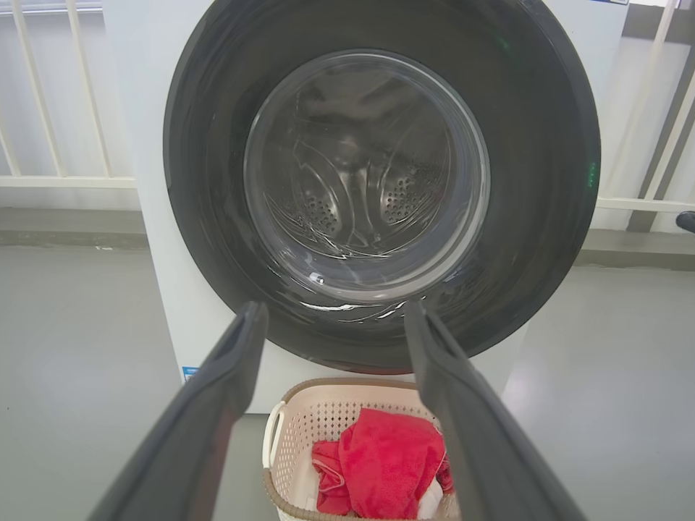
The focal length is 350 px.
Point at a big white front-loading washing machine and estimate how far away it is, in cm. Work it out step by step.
Position in the image: (361, 132)
Endpoints: (142, 206), (594, 206)
Apparent size = 594 - 142 = 452 px
Real size ~ 55.5 cm
Depth = focal length * real size / apparent size = 350 * 55.5 / 452 = 43.0 cm
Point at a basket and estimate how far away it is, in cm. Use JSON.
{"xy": [316, 411], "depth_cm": 58.1}
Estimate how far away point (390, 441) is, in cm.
48.5
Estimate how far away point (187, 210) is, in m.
0.444
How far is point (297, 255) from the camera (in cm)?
53.1
